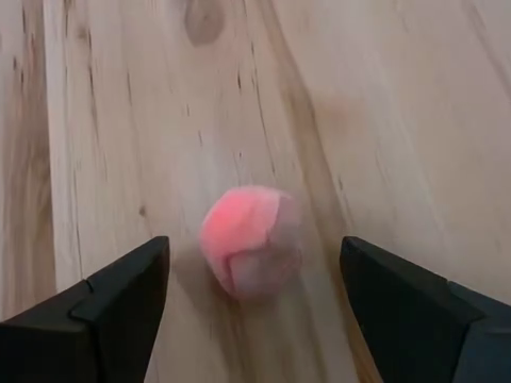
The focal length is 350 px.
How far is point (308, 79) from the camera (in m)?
0.13
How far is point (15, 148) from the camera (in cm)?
12.3
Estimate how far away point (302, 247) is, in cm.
11.4
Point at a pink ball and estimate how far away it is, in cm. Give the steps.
Pixel: (251, 223)
Opposite edges: (250, 186), (250, 297)
Apparent size = 297 - 186 = 111 px
Real size ~ 3.0 cm
Depth = focal length * real size / apparent size = 350 * 3.0 / 111 = 9.5 cm
